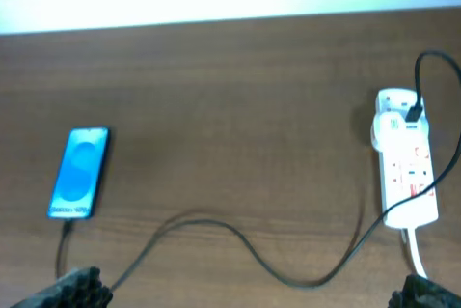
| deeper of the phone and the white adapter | the phone |
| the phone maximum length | 0.158 meters |
